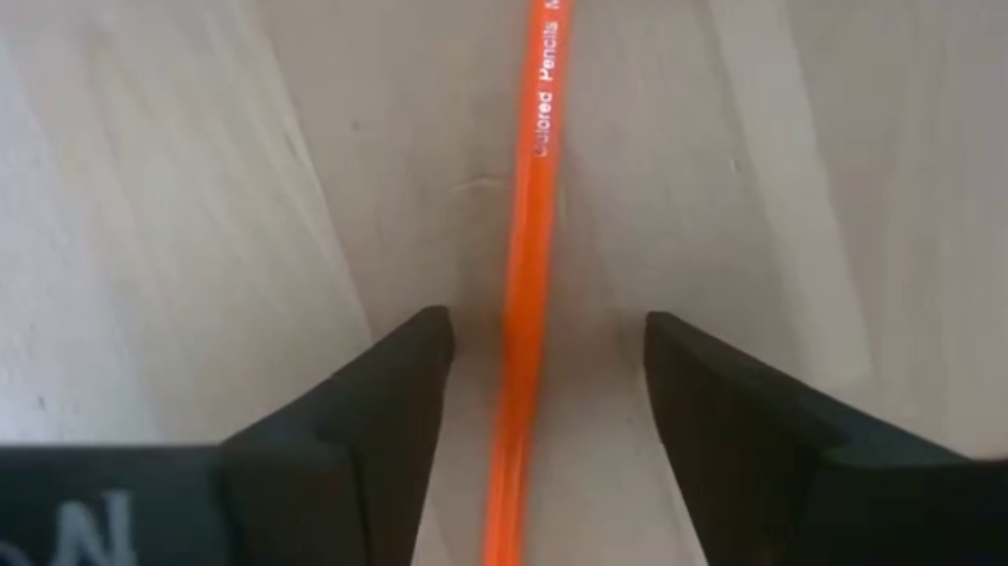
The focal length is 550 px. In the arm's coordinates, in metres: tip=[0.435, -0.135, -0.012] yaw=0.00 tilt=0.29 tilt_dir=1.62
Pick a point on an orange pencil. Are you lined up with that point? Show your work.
Orange pencil: at (517, 393)
Where the gripper would land: (543, 354)
Gap right in the picture ≈ -0.005 m
Gap up in the picture ≈ -0.005 m
Picture right, in the arm's axes = (cos(yaw), sin(yaw)) = (cos(0.00), sin(0.00)) = (1.000, 0.000)
Picture up, in the arm's axes = (-sin(yaw), cos(yaw)) = (0.000, 1.000)
Move = gap right · picture right + gap up · picture up = -0.005 · (1.000, 0.000) + (-0.005) · (0.000, 1.000) = (-0.005, -0.005) m
Goal = tip + move = (0.435, -0.135) + (-0.005, -0.005) = (0.430, -0.140) m
Length of the move = √((-0.005)² + (-0.005)²) = 0.007 m
Lined up (within 0.02 m)? 0.007 < 0.02, so yes
